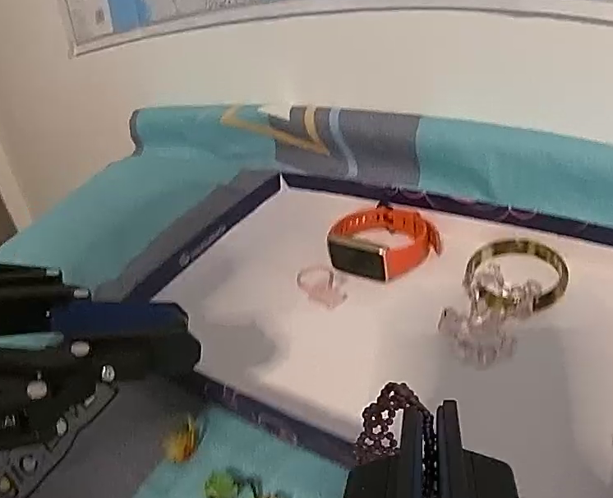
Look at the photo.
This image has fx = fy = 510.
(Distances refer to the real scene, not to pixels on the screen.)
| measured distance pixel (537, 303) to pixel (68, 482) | 11.2in |
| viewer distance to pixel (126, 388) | 11.4in |
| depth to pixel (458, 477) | 3.3in |
